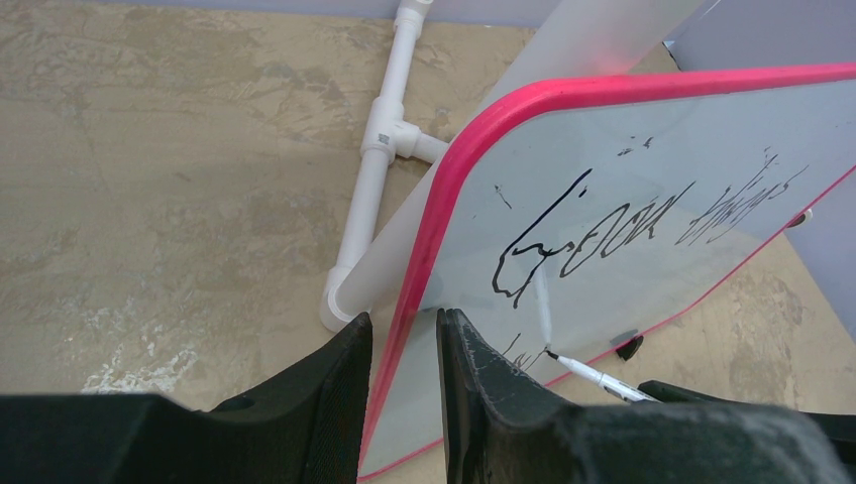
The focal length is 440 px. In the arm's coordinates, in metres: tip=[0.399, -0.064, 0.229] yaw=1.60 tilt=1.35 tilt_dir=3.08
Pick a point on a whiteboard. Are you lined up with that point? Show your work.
Whiteboard: at (643, 173)
Spot straight below the gripper: (411, 316)
Gap right in the image: about 0.065 m
Gap up in the image: about 0.043 m
Image right, in the arm's axes = (cos(yaw), sin(yaw)) = (cos(1.60), sin(1.60)) = (-0.029, 1.000)
Image up, in the arm's axes = (-sin(yaw), cos(yaw)) = (-1.000, -0.029)
Move = gap right * image right + gap up * image up = 0.065 * (-0.029, 1.000) + 0.043 * (-1.000, -0.029) = (-0.045, 0.064) m
Goal = tip + move = (0.399, -0.064) + (-0.045, 0.064) = (0.354, 0.000) m
Distance to move = sqrt((-0.045)^2 + 0.064^2) = 0.078 m
Lined up (within 0.02 m)? 0.078 >= 0.02, so no
